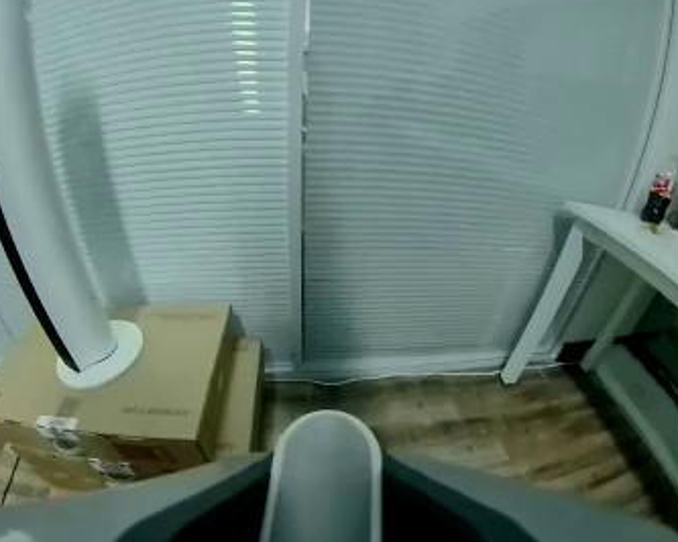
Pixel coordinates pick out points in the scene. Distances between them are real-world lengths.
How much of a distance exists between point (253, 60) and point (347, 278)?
63.5 cm

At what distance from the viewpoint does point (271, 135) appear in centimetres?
70.9

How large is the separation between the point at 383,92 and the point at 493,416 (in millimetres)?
1129

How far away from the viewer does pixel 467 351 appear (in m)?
1.189

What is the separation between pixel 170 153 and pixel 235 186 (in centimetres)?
18.4

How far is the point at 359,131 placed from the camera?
0.732 metres

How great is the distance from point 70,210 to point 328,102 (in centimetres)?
76.5

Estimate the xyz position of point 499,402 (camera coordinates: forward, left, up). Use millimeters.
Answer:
(1073, -640, -507)

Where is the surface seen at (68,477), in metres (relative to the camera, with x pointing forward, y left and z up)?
(0.578, 0.769, -0.568)

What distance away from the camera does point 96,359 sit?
61.4 centimetres

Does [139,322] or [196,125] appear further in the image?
[139,322]

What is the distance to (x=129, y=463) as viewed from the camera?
539 mm

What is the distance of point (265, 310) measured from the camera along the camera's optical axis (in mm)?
963

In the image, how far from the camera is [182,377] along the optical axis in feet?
2.112

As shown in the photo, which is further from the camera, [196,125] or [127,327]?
[127,327]

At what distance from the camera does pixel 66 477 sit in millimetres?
580

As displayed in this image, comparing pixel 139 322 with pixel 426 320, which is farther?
pixel 426 320
